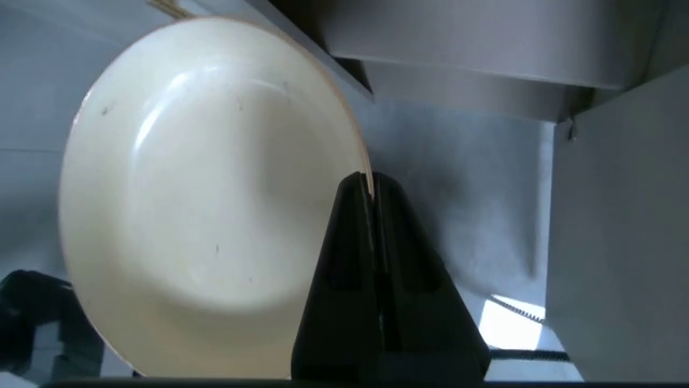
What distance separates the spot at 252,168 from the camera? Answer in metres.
0.185
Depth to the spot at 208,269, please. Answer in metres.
0.193
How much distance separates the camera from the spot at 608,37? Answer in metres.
0.417
